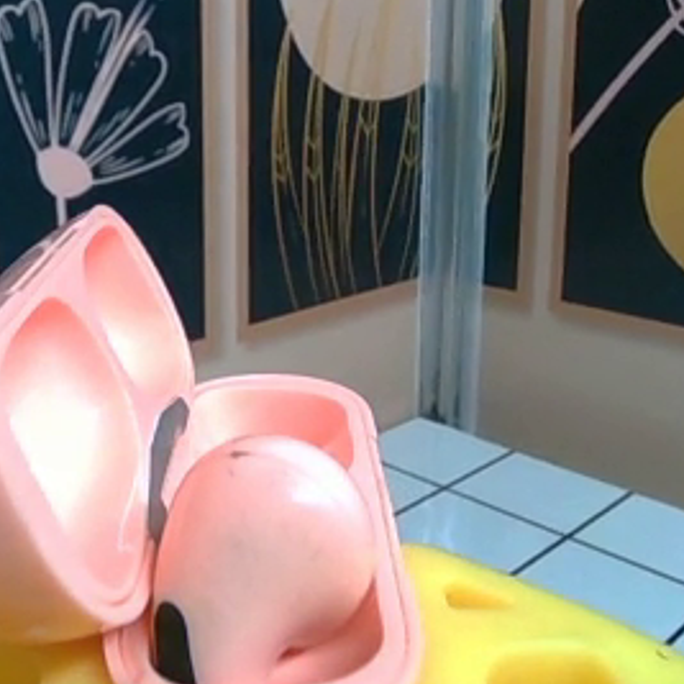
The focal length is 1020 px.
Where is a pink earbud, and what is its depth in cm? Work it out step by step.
Location: (265, 564)
Endpoints: (157, 563), (375, 563)
Size in the image = 375 − 157 = 218 px
Physical size ≈ 1.5 cm
Distance = focal length × physical size / size in the image = 1020 × 1.5 / 218 = 7.0 cm
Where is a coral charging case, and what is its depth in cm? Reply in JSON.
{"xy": [8, 475], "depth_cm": 6.1}
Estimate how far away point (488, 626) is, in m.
0.072
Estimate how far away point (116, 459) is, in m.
0.079
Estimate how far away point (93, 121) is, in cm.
64.7
